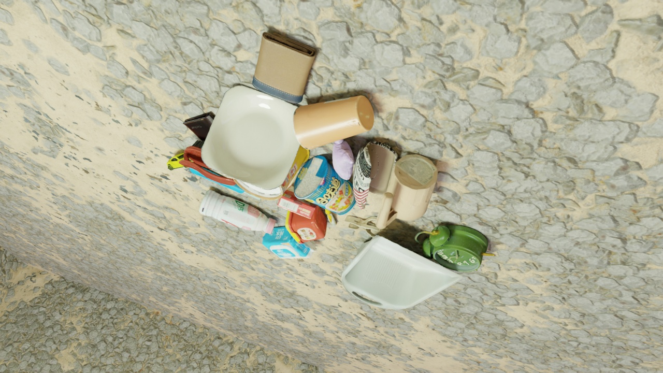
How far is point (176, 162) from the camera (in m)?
1.10
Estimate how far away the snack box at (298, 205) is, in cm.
102.5
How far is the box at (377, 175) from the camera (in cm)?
90.4
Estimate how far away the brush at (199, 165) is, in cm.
101.8
